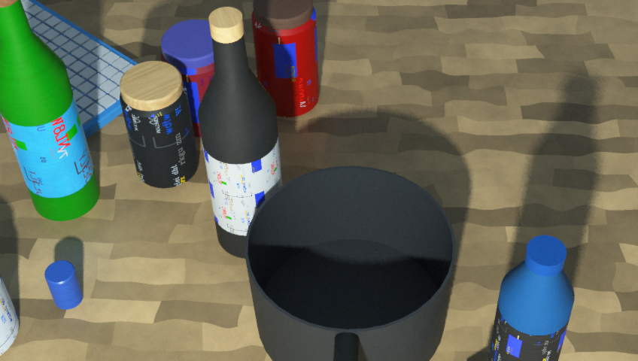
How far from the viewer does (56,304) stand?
1.074 metres

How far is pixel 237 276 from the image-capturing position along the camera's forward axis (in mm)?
1098

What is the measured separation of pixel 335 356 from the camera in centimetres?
89.5

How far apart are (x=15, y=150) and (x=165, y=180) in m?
0.169

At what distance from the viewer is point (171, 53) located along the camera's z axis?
1150mm

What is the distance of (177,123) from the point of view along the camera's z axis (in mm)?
1115

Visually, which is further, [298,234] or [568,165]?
[568,165]

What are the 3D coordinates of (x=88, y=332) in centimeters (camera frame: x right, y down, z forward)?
(-23.6, 15.6, 105.5)

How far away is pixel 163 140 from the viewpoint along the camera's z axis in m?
1.120

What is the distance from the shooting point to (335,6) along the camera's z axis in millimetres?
1397

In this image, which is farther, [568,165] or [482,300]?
[568,165]

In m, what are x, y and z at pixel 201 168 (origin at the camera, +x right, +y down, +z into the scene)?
(-0.138, -0.014, 1.204)

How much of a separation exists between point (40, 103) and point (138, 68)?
129 millimetres

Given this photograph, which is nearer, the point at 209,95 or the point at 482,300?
the point at 209,95

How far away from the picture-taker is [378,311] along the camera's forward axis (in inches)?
41.63

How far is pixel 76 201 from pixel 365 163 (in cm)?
33.1

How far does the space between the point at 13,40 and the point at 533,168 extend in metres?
0.589
